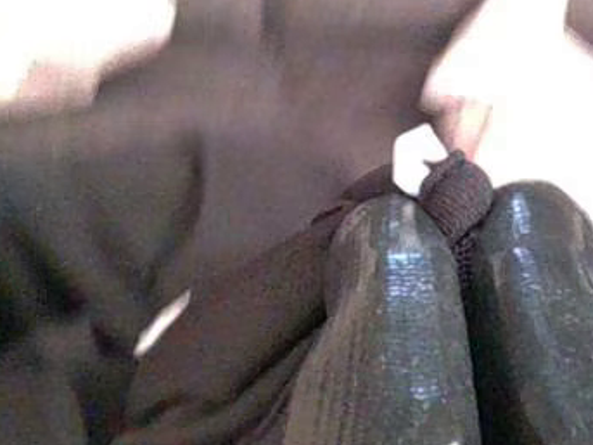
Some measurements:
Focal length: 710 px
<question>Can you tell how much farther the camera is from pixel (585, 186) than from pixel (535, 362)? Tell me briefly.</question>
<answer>Pixel (585, 186) is farther by 54.6 centimetres.</answer>
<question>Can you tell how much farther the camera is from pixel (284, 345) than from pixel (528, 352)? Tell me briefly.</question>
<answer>Pixel (284, 345) is farther by 4.5 centimetres.</answer>
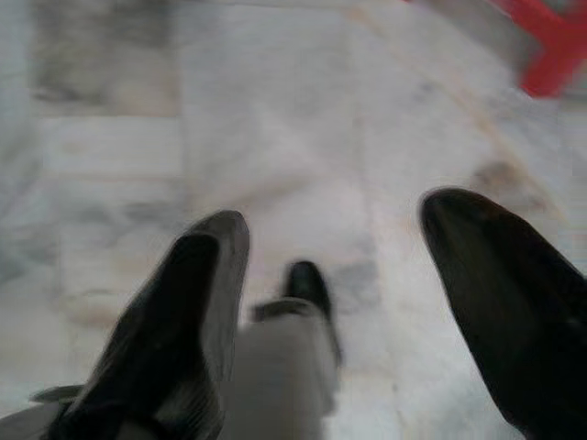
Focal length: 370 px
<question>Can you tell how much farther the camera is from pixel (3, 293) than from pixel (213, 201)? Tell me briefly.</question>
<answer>Pixel (3, 293) is farther by 12.3 centimetres.</answer>
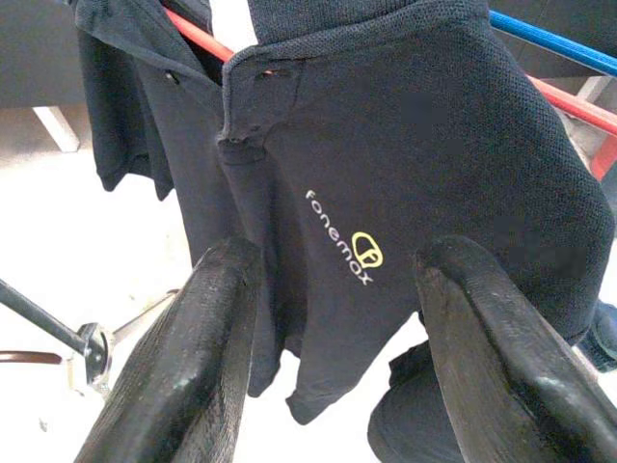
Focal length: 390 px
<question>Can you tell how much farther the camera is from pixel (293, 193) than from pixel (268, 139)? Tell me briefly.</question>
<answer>Pixel (293, 193) is farther by 4.5 centimetres.</answer>
